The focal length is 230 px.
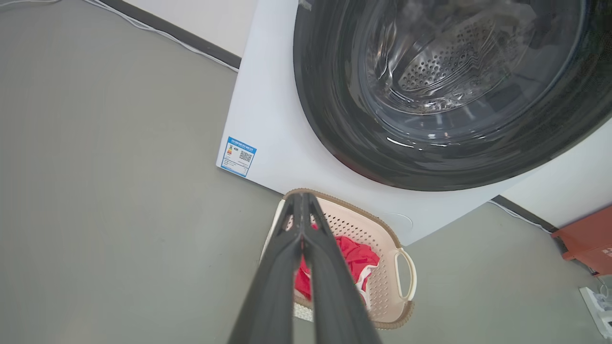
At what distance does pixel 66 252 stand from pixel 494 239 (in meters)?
1.473

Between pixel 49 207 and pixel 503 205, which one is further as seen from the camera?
pixel 503 205

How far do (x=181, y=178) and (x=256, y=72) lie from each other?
1.092ft

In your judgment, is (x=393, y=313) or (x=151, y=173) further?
(x=151, y=173)

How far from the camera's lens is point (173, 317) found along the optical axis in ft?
1.359

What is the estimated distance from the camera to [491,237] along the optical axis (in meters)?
1.065

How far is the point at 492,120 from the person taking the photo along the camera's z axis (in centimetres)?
44.1

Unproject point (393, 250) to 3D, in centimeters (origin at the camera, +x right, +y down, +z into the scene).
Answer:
(20.9, 16.2, 56.3)

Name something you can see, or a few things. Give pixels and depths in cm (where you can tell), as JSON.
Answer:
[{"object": "power strip", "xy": [595, 306]}, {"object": "basket", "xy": [383, 286], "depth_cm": 53.4}]

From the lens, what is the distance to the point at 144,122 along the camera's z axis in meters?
0.652

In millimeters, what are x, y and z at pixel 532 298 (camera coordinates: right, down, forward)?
(950, 486, 936)

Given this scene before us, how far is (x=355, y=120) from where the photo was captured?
46.7cm

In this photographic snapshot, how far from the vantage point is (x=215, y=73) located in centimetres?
94.7

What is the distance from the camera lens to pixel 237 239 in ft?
1.831

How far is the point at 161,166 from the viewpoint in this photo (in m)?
0.591

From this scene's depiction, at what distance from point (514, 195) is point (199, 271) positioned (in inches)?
63.62

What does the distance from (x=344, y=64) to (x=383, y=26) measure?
0.084 metres
